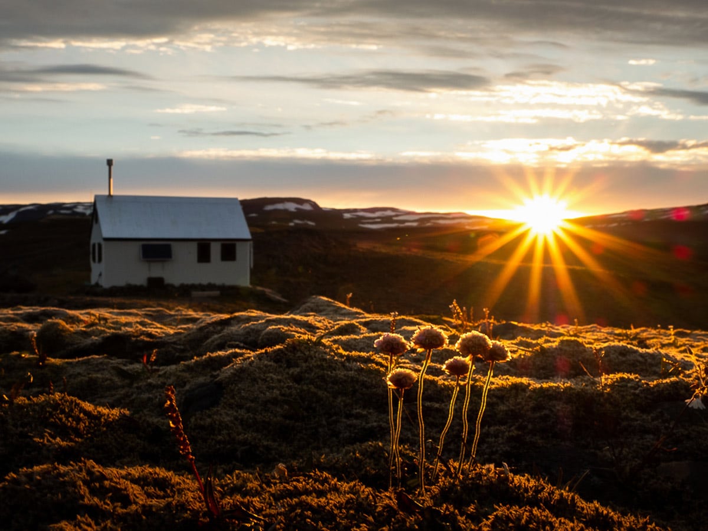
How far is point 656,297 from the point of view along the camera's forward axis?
128ft

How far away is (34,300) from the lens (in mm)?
31016

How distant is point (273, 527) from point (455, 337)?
859 centimetres

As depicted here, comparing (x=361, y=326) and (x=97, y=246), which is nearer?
(x=361, y=326)

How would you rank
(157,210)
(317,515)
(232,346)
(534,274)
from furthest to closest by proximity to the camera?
(534,274) → (157,210) → (232,346) → (317,515)

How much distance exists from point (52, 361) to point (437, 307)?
2424cm

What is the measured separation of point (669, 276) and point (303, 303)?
34.9 meters

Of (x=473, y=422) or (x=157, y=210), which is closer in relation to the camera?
(x=473, y=422)

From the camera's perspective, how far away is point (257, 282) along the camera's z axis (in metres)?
43.3

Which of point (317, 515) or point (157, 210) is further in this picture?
point (157, 210)

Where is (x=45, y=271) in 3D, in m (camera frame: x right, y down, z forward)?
(-25.75, 0.47, 53.44)

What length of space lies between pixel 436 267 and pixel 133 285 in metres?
22.6

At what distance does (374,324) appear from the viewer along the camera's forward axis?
1448 cm

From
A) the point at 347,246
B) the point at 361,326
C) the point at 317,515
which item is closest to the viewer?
the point at 317,515

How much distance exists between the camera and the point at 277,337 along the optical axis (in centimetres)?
1162

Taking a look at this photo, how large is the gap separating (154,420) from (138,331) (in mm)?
7765

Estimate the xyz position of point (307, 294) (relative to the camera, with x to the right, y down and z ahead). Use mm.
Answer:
(-2895, 1803, 39562)

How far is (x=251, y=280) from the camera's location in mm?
44156

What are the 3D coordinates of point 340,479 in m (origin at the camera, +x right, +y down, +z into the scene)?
(-0.11, 1.84, 5.49)

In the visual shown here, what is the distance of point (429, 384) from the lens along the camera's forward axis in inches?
321

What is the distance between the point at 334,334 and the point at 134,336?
4.26 meters

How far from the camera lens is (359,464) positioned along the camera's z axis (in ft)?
19.0

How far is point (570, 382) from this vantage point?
332 inches
